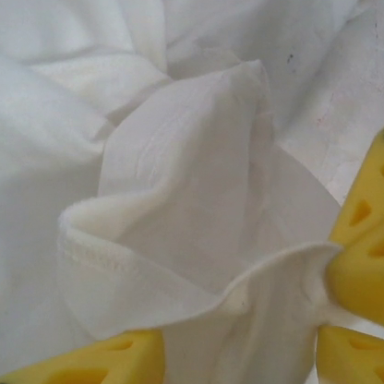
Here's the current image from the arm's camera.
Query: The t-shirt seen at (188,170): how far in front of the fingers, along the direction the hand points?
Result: 0.041 m
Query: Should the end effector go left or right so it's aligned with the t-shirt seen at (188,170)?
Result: left
